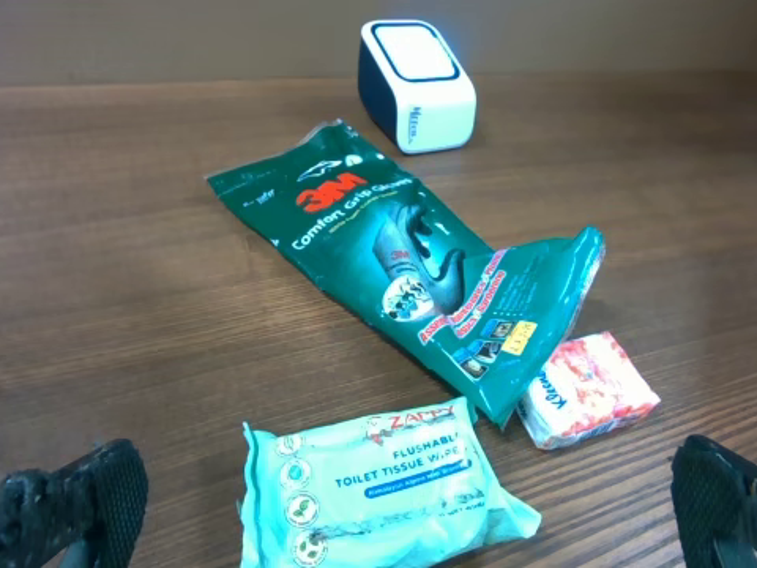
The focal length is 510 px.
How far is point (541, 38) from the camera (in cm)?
69.4
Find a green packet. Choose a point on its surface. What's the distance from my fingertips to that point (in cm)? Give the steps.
Where the fingertips would meet: at (406, 466), depth ~ 9.5 cm
Green packet: at (376, 494), depth ~ 22.0 cm
Ahead = object depth - fingertip depth = 22.0 - 9.5 = 12.5 cm
Right of the fingertips ~ -1.4 cm
Down from the fingertips ~ 5.7 cm
Total distance = sqrt(ahead**2 + right**2 + down**2) = sqrt(12.5**2 + (-1.4)**2 + 5.7**2) = 13.8 cm
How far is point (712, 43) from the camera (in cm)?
81.9
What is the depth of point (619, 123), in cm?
62.8
